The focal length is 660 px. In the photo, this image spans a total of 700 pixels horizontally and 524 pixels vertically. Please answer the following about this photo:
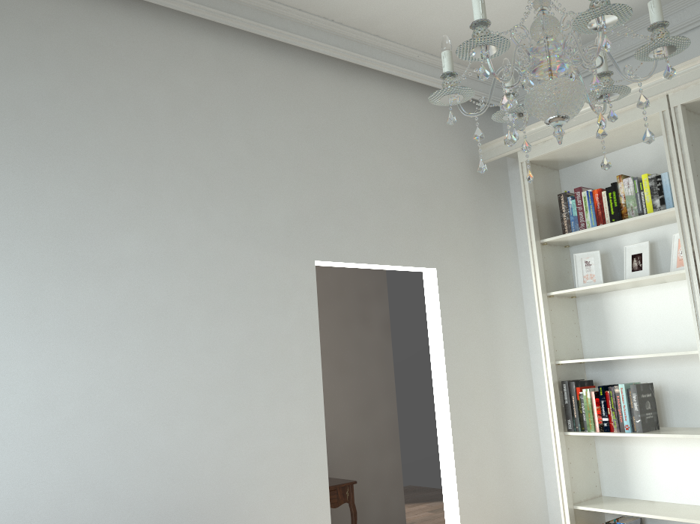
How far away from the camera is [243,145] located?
11.1 ft

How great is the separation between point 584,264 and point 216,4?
255cm

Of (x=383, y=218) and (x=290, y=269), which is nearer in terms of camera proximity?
(x=290, y=269)

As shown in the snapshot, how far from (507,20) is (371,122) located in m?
0.97

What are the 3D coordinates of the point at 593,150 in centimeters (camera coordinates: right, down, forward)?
(147, -68, 401)

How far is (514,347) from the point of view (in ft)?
14.4

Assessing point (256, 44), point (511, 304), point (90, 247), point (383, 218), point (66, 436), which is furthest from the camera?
point (511, 304)

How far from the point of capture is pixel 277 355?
327 centimetres

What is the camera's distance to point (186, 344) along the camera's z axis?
299 centimetres

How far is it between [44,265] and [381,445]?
362cm

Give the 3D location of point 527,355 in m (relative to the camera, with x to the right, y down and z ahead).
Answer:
(1.19, 0.63, 4.45)

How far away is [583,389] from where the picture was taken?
150 inches

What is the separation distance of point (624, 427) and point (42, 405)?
2.90 m

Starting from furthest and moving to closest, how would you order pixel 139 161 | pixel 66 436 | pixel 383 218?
pixel 383 218
pixel 139 161
pixel 66 436

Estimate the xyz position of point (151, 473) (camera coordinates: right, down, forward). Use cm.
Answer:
(-83, 89, 280)

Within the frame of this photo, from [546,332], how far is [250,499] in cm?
196

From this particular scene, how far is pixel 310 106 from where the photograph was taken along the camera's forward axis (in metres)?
3.69

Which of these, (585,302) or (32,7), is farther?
(585,302)

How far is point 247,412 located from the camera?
10.2 ft

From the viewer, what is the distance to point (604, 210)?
3870 millimetres

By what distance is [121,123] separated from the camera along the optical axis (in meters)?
2.99

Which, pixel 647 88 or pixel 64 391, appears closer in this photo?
pixel 64 391

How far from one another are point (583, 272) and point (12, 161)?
10.1 ft
